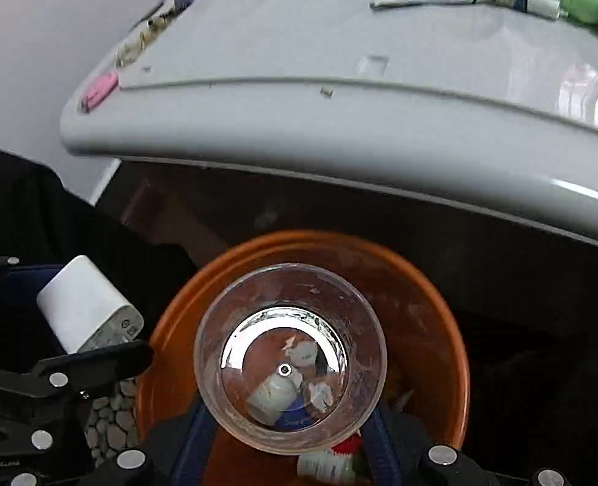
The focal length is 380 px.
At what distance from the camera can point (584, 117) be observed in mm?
177

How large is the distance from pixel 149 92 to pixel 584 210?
334mm

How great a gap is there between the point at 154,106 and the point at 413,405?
358 millimetres

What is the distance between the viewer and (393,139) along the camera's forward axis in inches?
7.83

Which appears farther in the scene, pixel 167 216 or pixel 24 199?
pixel 167 216

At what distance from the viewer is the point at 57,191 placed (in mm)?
277

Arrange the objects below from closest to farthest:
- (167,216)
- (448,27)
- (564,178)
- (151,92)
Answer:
1. (564,178)
2. (448,27)
3. (151,92)
4. (167,216)

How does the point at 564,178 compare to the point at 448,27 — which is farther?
the point at 448,27

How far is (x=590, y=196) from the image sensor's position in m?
0.152

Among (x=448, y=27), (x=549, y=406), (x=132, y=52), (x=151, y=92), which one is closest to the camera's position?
(x=549, y=406)

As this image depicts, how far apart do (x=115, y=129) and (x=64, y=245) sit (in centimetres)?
10.7

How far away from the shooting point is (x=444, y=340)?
226mm

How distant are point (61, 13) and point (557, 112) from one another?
743 millimetres

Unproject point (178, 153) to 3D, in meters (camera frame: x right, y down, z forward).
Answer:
(-0.084, -0.065, 0.252)

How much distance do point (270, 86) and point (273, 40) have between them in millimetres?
69

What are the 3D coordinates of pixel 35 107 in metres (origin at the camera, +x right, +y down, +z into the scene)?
(-0.455, -0.258, 0.513)

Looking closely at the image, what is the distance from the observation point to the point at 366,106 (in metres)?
0.218

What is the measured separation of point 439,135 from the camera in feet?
0.635

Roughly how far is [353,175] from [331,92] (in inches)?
2.68

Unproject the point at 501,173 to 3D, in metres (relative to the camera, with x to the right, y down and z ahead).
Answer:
(0.104, -0.039, 0.172)

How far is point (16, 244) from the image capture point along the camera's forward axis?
233 millimetres

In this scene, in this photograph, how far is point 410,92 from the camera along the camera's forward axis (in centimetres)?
21.7

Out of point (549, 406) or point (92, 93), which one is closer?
point (549, 406)
